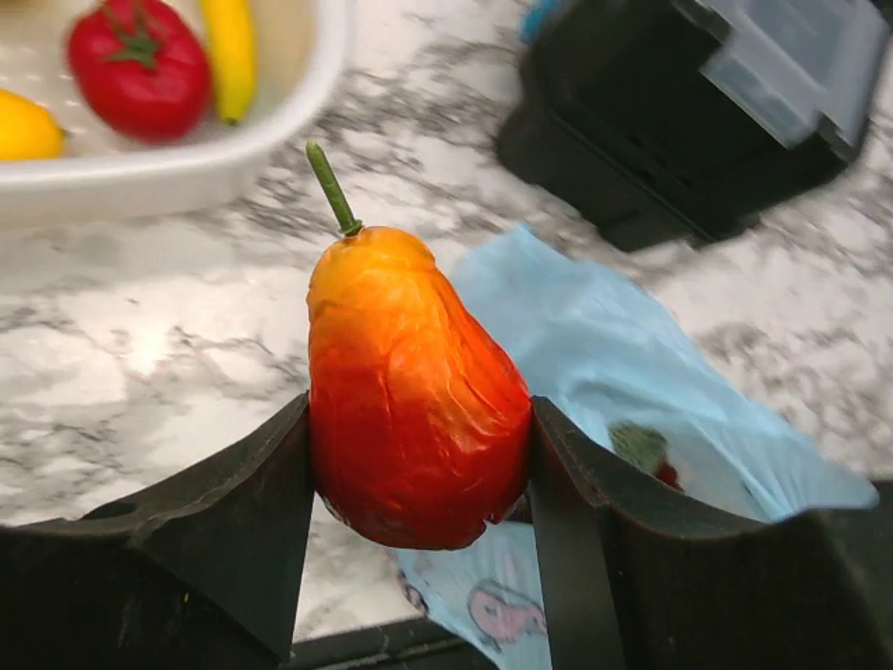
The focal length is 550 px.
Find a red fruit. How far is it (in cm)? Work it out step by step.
Position in the image: (137, 62)
Edges: (90, 107), (190, 32)
Apparent size = sqrt((190 - 90)^2 + (107 - 32)^2) = 125 px
True size ≈ 7.4 cm
Depth = focal length * true size / apparent size = 550 * 7.4 / 125 = 32.6 cm
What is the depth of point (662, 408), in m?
0.28
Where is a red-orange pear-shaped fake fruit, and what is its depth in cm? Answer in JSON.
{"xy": [420, 404], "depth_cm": 11.7}
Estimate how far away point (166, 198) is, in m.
0.33
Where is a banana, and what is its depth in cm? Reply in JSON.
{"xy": [225, 59], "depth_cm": 36.5}
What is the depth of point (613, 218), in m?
0.47
